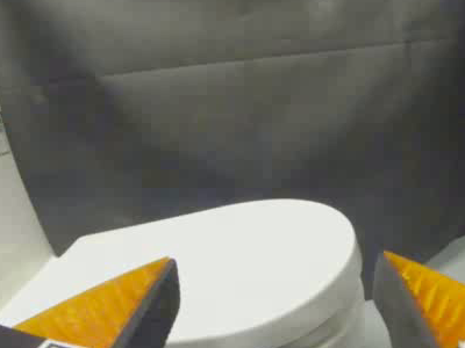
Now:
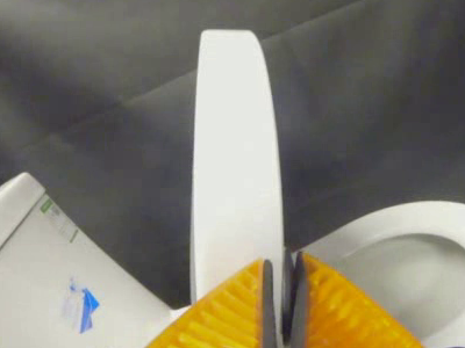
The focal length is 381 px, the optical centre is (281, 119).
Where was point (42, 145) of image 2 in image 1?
[24, 91]
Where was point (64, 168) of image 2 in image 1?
[33, 116]
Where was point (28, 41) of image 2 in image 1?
[46, 6]
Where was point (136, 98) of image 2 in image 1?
[110, 76]
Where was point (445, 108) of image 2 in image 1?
[380, 172]
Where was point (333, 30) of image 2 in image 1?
[291, 70]
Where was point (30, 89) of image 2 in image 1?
[31, 45]
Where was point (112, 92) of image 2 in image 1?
[90, 67]
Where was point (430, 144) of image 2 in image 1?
[354, 203]
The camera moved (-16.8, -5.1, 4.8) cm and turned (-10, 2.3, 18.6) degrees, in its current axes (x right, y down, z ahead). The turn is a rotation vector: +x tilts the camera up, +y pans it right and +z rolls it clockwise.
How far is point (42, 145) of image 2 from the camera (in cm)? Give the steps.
In image 1: (24, 91)
Lens distortion: too large to triangulate
Estimated depth ≈ 64.9 cm
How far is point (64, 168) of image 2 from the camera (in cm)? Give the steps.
In image 1: (33, 116)
Lens distortion: too large to triangulate
Estimated depth ≈ 66.9 cm
